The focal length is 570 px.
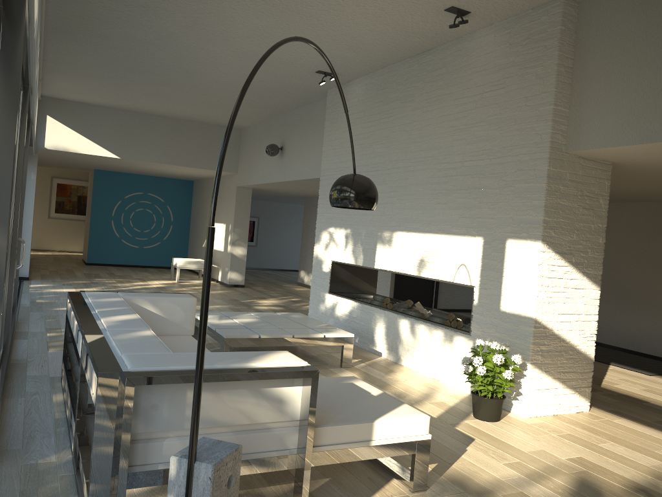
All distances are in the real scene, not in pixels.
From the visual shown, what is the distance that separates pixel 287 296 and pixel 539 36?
707 cm

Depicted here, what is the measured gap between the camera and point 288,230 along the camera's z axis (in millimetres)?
16498

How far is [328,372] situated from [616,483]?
2481 millimetres

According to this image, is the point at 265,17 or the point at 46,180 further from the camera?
the point at 46,180

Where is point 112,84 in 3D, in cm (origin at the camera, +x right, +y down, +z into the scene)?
(-311, -223, 815)

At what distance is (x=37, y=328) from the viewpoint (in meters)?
5.80

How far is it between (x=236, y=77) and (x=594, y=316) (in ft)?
16.4

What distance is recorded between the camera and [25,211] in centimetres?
943

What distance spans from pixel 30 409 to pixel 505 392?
3.26m

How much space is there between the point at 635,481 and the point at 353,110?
4.81 metres

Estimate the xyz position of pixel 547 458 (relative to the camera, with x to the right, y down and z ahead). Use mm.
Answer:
(1279, 1284, 3390)

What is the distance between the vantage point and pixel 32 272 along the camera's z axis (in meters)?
10.8

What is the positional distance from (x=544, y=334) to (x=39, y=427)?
11.0 ft

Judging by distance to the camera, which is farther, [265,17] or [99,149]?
[99,149]

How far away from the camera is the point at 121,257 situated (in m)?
13.4

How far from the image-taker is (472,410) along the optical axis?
409 cm

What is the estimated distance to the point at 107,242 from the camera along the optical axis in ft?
43.5

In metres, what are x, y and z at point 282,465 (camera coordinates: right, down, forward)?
(-0.21, 0.95, 2.44)

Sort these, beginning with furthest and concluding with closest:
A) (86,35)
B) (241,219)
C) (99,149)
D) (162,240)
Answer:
(162,240) > (241,219) > (99,149) > (86,35)

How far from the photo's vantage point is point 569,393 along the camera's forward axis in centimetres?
436

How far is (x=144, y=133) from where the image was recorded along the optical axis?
10.2m

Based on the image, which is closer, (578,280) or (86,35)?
(578,280)

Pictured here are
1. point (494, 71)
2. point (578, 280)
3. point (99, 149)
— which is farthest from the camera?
point (99, 149)
